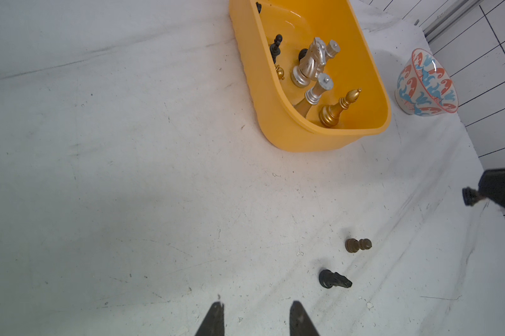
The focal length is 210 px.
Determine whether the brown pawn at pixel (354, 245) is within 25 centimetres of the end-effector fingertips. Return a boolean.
True

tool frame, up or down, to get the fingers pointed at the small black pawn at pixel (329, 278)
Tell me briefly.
Go down.

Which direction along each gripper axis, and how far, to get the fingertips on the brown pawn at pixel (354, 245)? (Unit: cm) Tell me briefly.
Shift 11.7 centimetres right, 7.5 centimetres down and 12.9 centimetres forward.

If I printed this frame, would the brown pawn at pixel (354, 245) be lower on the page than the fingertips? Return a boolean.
False.

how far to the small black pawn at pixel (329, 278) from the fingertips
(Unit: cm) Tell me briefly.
Distance is 14.8 centimetres.

